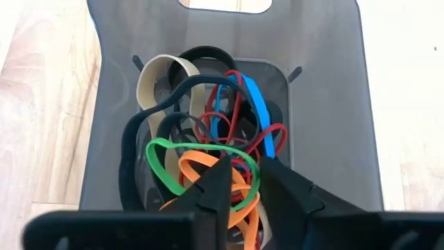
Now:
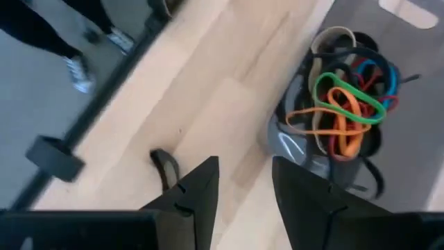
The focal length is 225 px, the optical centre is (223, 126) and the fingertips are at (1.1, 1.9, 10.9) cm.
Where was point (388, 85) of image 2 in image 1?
[256, 117]
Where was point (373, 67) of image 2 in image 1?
[229, 93]
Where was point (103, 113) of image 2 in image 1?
out of view
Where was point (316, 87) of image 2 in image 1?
[158, 167]
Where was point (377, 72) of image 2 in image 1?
[239, 99]
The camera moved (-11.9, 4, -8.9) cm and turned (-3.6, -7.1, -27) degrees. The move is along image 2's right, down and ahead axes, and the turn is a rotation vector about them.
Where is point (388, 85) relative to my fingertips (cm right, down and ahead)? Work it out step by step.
Match in image 1: (256, 117)
Lens distortion: small
Corrected for the turn = (256, 117) rotated by (3.6, 7.1, 27) degrees = (288, 126)
Disparity in x = 288 - 388 = -100 px
Pixels from centre = 288 - 223 = 65 px
Depth = (focal length * move right - pixels from centre * move ahead) / disparity = (225 * (-11.9) - 65 * (-8.9)) / (-100) = (-2677.5 - (-578.5)) / (-100) = -2099 / (-100) = 21.0 cm
Right of the camera ≈ 15.7 cm
Down from the camera ≈ -3.8 cm
From the fingertips = (right, down, depth) - fingertips = (15.7, -3.8, 21.0) - (1.1, 1.9, 10.9) = (14.6, -5.7, 10.1) cm
Between the fingers? no
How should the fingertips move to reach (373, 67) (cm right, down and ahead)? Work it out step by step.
Match in image 1: (229, 93)
Lens distortion: small
Corrected for the turn = (229, 93) rotated by (3.6, 7.1, 27) degrees = (274, 91)
Disparity in x = 274 - 373 = -99 px
Pixels from centre = 274 - 223 = 51 px
Depth = (focal length * move right - pixels from centre * move ahead) / disparity = (225 * (-11.9) - 51 * (-8.9)) / (-99) = (-2677.5 - (-453.9)) / (-99) = -2223.6 / (-99) = 22.5 cm
Right of the camera ≈ 15.3 cm
Down from the camera ≈ -5.9 cm
From the fingertips = (right, down, depth) - fingertips = (15.3, -5.9, 22.5) - (1.1, 1.9, 10.9) = (14.2, -7.8, 11.6) cm
Between the fingers? no
